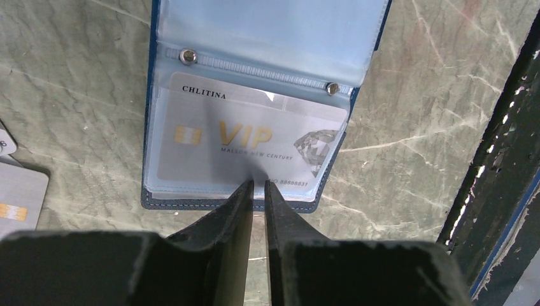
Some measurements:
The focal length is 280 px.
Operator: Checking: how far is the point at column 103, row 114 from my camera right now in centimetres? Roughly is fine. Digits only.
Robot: 13
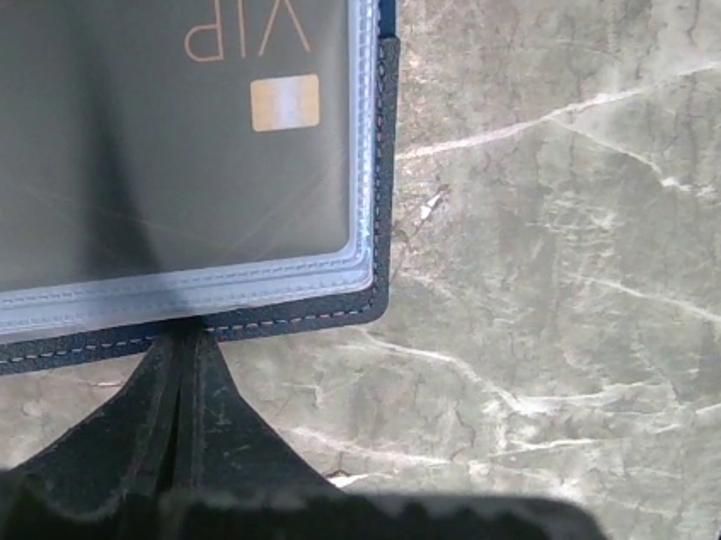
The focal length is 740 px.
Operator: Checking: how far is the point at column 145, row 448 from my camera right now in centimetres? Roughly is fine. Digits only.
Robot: 8
